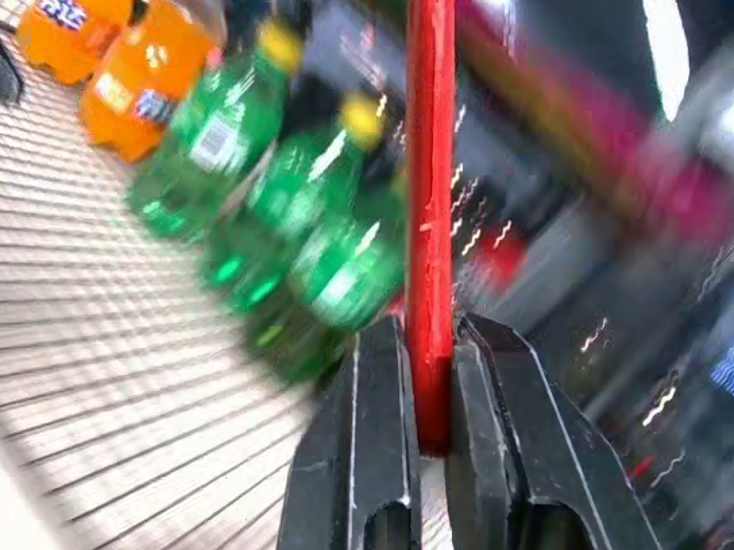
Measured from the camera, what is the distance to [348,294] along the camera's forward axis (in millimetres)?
310

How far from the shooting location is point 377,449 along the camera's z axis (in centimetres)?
6.5

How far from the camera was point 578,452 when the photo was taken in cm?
6.4

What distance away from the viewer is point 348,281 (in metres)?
0.31

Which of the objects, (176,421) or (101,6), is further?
(101,6)

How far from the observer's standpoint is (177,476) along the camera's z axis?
9.58 inches

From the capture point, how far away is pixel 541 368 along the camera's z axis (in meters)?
0.08

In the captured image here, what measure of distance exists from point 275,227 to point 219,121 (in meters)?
0.08

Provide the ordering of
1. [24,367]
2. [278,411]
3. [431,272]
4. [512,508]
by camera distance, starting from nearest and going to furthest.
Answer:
[512,508], [431,272], [24,367], [278,411]

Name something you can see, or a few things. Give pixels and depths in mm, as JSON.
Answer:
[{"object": "red bottle opener", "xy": [428, 162], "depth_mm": 84}]

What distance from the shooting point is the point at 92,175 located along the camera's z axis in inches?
15.36

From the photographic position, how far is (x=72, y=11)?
41.3 centimetres

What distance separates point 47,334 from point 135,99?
0.689 feet

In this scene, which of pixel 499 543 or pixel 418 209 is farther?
pixel 418 209

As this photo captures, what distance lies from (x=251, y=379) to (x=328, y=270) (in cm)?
9.9

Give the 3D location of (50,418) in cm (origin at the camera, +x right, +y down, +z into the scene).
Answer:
(-12.8, 5.8, 21.5)

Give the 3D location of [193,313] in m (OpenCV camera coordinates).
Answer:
(-0.116, 0.026, 0.357)

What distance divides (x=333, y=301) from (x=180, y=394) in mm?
98
